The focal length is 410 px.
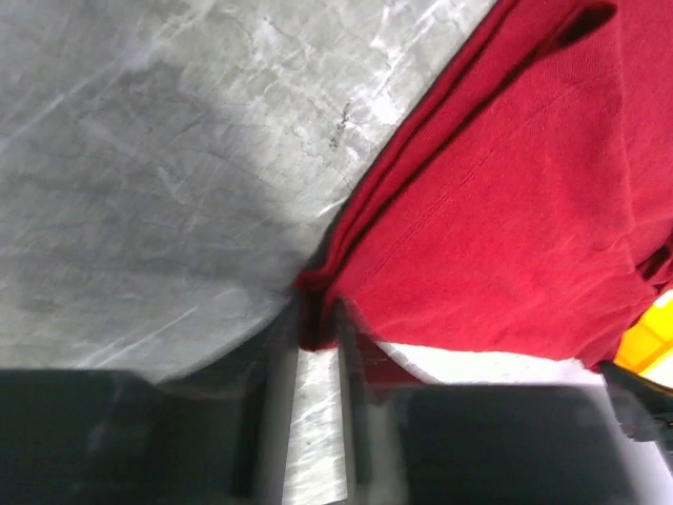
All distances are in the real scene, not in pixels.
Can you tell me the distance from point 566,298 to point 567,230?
11.5 cm

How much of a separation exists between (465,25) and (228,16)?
0.064 metres

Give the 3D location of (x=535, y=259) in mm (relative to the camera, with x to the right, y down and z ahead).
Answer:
(112, 2, 229)

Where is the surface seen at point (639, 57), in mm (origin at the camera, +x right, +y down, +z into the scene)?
(117, -76, 156)

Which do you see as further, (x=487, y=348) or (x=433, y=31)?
(x=487, y=348)

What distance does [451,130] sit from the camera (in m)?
0.128

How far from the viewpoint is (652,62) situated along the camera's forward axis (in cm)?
16.3

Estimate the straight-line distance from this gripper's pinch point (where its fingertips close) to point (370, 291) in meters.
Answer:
0.026

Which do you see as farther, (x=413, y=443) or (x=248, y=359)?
(x=248, y=359)

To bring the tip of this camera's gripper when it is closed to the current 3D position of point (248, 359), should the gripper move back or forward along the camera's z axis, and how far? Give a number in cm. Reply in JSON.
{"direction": "back", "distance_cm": 6.2}

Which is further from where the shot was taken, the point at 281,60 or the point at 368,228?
the point at 368,228

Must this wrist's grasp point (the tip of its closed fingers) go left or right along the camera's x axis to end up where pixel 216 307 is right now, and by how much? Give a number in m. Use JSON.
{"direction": "left", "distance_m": 0.033}

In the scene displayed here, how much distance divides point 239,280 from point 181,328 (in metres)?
0.025

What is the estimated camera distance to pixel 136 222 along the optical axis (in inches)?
3.93

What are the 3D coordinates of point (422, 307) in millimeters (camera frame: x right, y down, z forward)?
(42, 25, 197)

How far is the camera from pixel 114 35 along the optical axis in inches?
2.86

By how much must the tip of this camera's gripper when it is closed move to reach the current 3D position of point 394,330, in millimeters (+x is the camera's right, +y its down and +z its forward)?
(35, 19, 50)

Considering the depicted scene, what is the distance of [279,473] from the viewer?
0.096 metres

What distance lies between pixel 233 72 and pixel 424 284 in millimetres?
126

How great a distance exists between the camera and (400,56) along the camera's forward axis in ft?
0.346

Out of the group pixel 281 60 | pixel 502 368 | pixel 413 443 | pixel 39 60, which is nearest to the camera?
pixel 413 443

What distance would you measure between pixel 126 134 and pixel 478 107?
9.9 centimetres

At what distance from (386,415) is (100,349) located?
11.6 centimetres

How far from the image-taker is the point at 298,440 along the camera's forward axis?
255 mm

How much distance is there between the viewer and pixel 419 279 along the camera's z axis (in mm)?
178

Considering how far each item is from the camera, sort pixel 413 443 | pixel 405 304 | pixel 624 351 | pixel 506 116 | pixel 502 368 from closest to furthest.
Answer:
1. pixel 413 443
2. pixel 506 116
3. pixel 405 304
4. pixel 502 368
5. pixel 624 351

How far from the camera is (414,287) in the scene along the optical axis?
0.594ft
